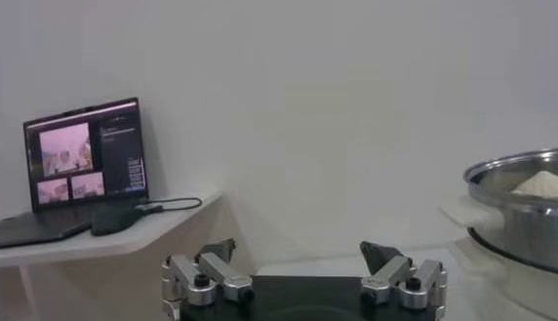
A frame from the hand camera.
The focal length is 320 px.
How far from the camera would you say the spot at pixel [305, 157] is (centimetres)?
Approx. 76 cm.
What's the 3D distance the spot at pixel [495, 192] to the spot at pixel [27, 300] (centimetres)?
Approx. 130 cm.
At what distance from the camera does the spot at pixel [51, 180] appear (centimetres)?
Approx. 88 cm.
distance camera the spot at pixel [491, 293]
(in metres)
Approx. 0.39 m.
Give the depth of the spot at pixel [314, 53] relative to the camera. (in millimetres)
Approx. 732 mm.
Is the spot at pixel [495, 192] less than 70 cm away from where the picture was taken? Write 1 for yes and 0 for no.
1
